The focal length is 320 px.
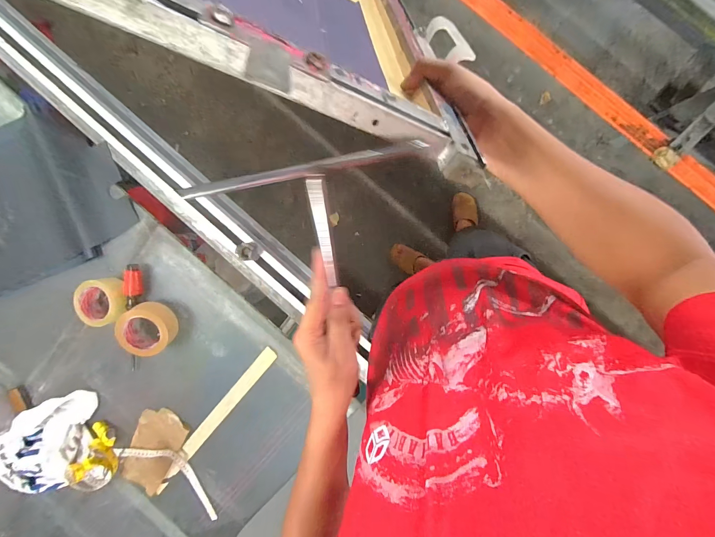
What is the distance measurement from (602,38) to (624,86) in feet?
0.801

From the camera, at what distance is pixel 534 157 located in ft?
1.088

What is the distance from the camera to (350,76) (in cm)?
25.4

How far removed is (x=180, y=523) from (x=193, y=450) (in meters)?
0.229

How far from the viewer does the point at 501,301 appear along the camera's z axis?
349 mm

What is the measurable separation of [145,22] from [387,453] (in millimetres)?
344

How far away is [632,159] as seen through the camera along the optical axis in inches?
44.70

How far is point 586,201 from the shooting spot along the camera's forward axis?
1.046ft

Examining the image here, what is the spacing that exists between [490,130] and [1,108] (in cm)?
103.9

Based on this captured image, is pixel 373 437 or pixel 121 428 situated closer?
pixel 373 437

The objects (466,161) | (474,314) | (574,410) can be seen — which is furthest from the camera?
(474,314)

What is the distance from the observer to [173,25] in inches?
7.62

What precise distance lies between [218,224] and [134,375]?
1.406ft

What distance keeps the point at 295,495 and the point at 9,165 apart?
0.955 meters

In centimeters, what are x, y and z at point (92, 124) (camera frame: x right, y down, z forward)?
(-57.4, -31.2, 69.1)

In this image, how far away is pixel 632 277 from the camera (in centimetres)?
30.7

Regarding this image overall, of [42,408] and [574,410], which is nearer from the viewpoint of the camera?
[574,410]

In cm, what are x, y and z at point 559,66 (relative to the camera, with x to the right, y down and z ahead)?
(51.9, -52.0, 82.1)

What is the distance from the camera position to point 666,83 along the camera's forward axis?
111.4 centimetres

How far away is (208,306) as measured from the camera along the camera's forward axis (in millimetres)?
731

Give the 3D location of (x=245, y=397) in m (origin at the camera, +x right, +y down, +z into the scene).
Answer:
(-0.256, 0.295, 0.726)

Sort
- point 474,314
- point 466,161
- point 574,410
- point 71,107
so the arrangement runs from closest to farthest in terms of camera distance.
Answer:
point 574,410 < point 466,161 < point 474,314 < point 71,107

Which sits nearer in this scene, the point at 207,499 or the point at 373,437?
the point at 373,437
